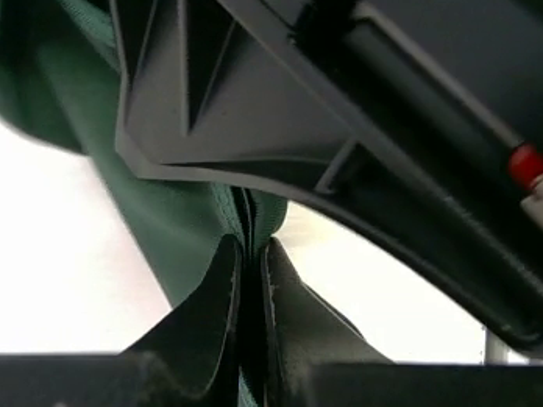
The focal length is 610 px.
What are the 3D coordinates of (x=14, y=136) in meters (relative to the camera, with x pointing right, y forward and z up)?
(-0.087, 0.204, 0.023)

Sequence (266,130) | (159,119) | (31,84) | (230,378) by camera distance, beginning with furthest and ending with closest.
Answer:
(31,84)
(159,119)
(266,130)
(230,378)

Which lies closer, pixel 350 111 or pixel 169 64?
pixel 350 111

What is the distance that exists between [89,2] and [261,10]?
0.071 meters

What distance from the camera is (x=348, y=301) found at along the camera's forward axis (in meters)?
0.237

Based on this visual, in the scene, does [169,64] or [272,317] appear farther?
[169,64]

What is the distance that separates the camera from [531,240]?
72 mm

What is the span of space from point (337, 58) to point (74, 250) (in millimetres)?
161

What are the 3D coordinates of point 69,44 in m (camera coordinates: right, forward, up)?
(-0.053, 0.159, 0.042)

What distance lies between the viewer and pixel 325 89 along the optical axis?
8.3 centimetres

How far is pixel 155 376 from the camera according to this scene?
38 mm

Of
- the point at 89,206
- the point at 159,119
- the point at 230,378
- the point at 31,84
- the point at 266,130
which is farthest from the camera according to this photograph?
the point at 89,206

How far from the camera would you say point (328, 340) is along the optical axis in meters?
0.088

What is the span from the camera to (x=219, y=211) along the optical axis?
0.151 m

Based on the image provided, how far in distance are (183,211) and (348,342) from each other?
8.4cm

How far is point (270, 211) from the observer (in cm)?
14.5

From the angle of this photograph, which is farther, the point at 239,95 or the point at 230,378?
the point at 239,95

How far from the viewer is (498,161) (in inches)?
2.84

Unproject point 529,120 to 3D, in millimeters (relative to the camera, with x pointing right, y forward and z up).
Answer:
(28, 67, 9)

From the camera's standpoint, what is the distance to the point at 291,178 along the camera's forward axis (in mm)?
103

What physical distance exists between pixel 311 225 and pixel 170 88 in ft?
0.347

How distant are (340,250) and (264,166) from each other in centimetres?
12.4

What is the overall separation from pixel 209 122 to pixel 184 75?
0.43 inches
